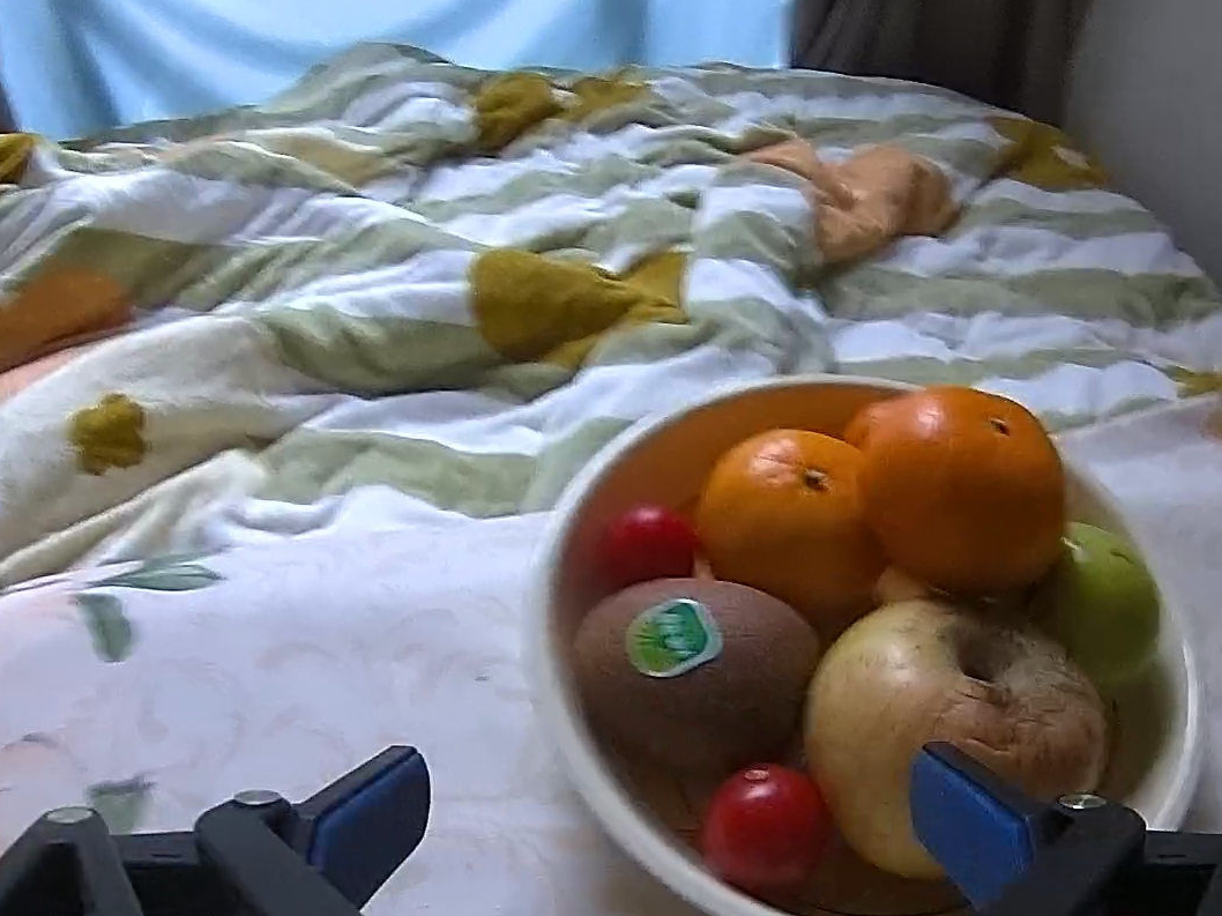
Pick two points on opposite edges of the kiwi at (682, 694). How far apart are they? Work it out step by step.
True size ~ 4.7 cm
Edge pixels: (662, 764), (716, 581)
Size in pixels = sqrt((716 - 662)**2 + (764 - 581)**2) = 191 px
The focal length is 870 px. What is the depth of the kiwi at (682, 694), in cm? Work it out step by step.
Depth = focal length * true size / size in pixels = 870 * 4.7 / 191 = 21.4 cm
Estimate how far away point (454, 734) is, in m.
0.237
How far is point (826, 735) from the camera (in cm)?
18.6
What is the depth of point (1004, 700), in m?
0.174
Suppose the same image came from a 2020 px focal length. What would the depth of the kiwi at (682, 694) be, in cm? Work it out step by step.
Depth = focal length * true size / size in pixels = 2020 * 4.7 / 191 = 49.7 cm
